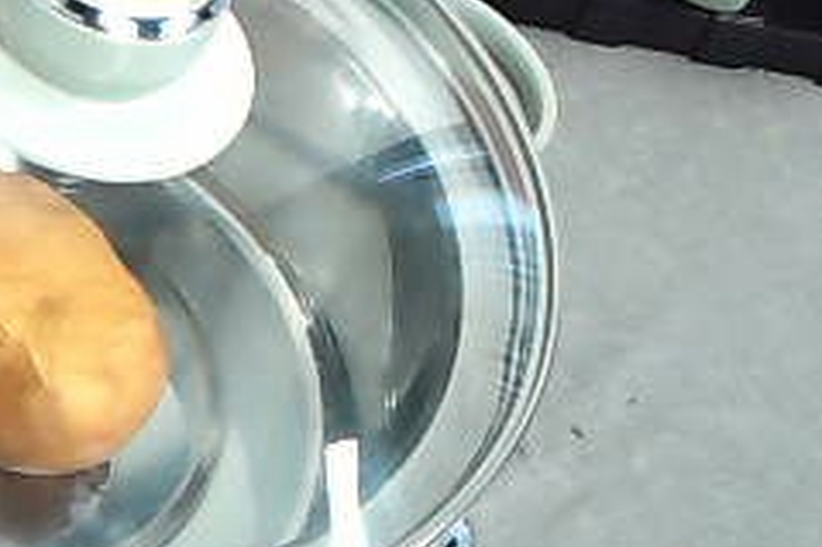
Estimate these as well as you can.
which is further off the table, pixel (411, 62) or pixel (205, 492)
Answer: pixel (411, 62)
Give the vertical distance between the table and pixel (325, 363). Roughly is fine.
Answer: around 5 cm
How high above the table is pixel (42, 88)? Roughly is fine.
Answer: around 18 cm
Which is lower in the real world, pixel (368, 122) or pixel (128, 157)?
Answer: pixel (368, 122)
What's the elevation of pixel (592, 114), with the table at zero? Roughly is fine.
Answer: around 0 cm
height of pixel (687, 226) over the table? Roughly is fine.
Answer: around 0 cm
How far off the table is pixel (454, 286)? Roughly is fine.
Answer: around 12 cm
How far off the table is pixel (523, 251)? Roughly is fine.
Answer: around 13 cm
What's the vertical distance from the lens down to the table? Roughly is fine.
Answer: around 40 cm
